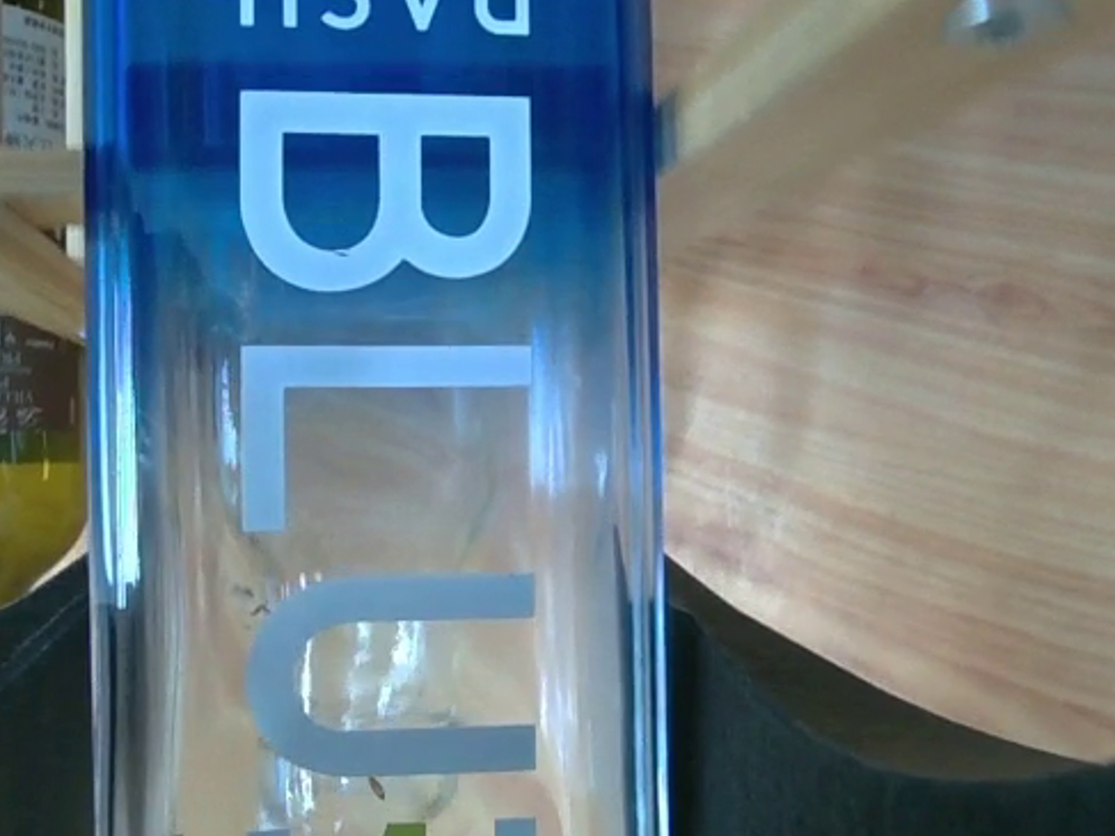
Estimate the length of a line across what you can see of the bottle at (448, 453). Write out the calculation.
True size ≈ 5.5 cm
Edge pixels: (98, 459), (657, 451)
Size in the image = √((657 − 98)² + (459 − 451)²) = 559 px
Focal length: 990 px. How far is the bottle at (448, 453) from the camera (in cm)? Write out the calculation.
Depth = focal length × true size / size in the image = 990 × 5.5 / 559 = 9.7 cm
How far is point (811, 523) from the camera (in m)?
0.23
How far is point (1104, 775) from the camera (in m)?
0.04
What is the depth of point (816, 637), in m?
0.23
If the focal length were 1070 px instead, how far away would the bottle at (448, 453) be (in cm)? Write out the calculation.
Depth = focal length × true size / size in the image = 1070 × 5.5 / 559 = 10.5 cm
